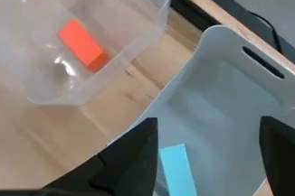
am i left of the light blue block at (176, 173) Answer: no
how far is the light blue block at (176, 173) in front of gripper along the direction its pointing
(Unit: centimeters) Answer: about 17.3 centimeters
